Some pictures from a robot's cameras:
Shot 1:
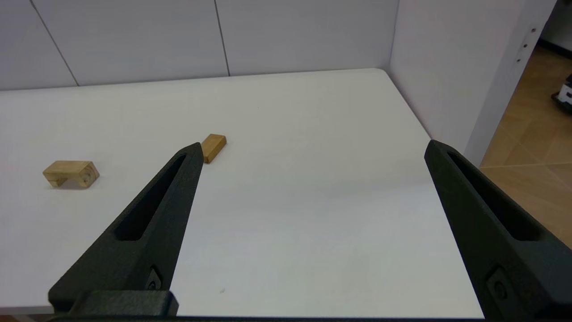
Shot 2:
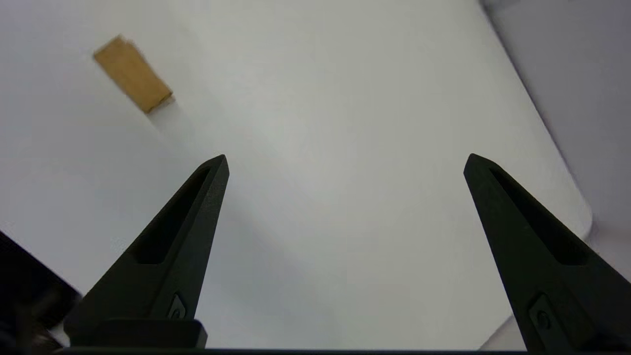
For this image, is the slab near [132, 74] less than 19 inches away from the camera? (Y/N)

Y

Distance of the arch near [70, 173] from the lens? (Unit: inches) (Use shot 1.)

15.6

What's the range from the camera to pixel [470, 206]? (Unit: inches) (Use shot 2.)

18.0

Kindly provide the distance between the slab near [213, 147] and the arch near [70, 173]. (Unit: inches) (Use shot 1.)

7.8

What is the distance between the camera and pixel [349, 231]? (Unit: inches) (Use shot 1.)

12.6

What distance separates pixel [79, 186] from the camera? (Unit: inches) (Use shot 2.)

12.6

